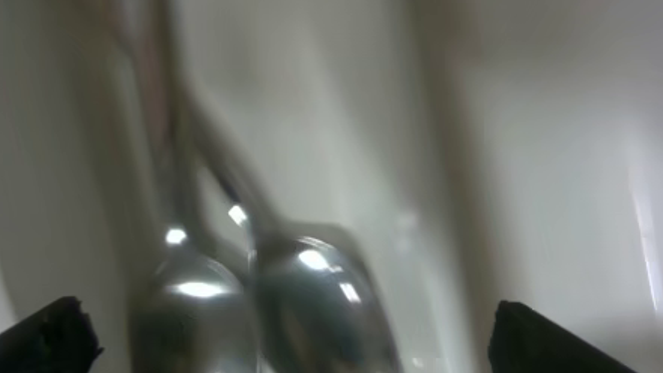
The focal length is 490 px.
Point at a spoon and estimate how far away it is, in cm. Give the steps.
Position in the image: (326, 333)
Edges: (241, 277), (352, 241)
Apparent size = √((352 − 241)² + (277 − 241)²) = 117 px
True size ≈ 4.0 cm
Distance from the camera = focal length × true size / apparent size = 490 × 4.0 / 117 = 16.8 cm
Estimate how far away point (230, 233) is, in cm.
16.2
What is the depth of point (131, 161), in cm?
15.6
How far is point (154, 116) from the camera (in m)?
0.156
